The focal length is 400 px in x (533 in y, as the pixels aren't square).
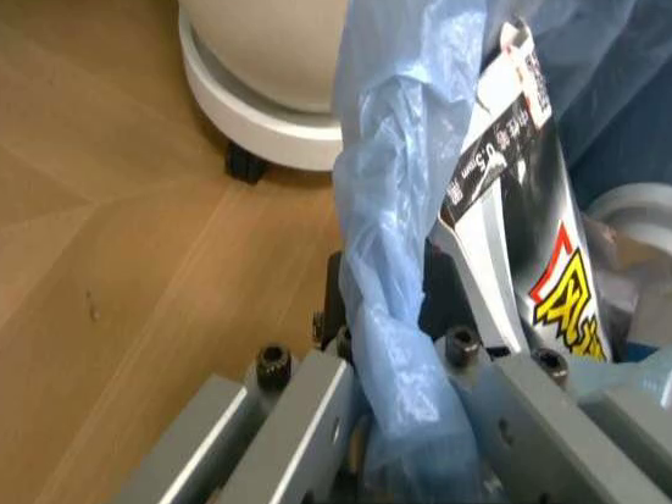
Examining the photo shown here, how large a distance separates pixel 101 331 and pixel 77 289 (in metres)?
0.057

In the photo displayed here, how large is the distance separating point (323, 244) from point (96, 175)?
0.332 meters

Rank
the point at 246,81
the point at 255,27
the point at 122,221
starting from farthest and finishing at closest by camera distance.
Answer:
the point at 122,221, the point at 246,81, the point at 255,27

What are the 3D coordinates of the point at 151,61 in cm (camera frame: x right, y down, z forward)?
(-30.8, -24.0, 67.7)

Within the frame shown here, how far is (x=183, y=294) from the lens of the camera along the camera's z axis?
51.9cm

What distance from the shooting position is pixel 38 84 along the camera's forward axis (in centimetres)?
63.6

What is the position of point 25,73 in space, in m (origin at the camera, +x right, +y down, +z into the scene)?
(-0.488, -0.210, 0.643)

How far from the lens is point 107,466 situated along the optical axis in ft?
1.430

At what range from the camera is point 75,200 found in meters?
0.560

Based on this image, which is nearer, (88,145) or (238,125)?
(238,125)

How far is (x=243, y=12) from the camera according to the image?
0.404 metres

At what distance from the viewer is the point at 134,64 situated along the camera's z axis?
0.672m

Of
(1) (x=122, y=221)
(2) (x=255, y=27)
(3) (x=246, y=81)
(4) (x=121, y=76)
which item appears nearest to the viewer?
(2) (x=255, y=27)

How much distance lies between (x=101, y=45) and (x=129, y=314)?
391 mm

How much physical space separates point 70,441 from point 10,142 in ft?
1.173

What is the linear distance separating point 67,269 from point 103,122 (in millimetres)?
191

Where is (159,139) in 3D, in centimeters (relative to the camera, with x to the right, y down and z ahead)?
(-26.7, -12.8, 61.4)

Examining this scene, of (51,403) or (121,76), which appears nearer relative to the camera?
(51,403)

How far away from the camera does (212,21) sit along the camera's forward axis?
17.26 inches

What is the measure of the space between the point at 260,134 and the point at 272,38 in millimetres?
116

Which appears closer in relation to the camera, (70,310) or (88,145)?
(70,310)

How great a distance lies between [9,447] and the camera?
1.434 feet

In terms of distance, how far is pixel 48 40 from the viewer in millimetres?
675
